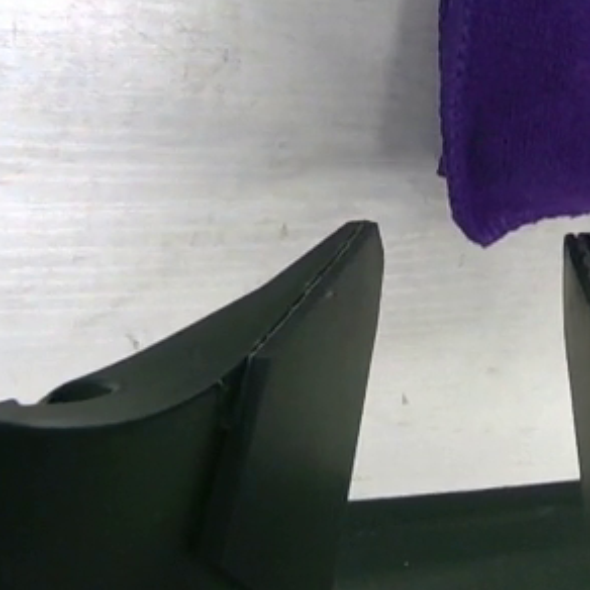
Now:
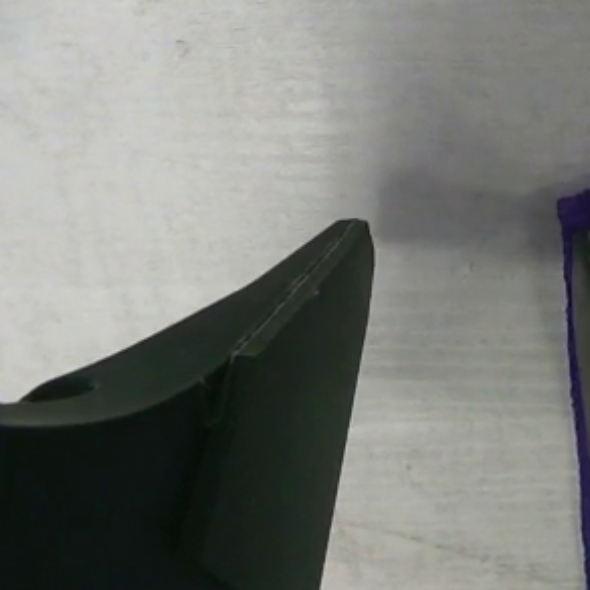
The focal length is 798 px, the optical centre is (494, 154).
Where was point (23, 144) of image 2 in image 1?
out of view
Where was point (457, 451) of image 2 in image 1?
out of view
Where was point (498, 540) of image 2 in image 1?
out of view
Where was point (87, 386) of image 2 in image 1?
on the gripper
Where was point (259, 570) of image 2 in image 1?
on the gripper
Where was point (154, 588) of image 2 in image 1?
on the gripper
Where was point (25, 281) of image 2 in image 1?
out of view
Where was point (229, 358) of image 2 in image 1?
on the gripper
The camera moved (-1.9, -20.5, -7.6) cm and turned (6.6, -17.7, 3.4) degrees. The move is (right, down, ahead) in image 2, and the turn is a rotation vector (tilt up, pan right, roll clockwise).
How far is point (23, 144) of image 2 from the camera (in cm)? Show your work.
Match in image 1: out of view, so can't triangulate
Estimated depth ≈ 16.1 cm
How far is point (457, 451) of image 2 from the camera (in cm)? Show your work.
Match in image 1: out of view, so can't triangulate
Estimated depth ≈ 18.9 cm
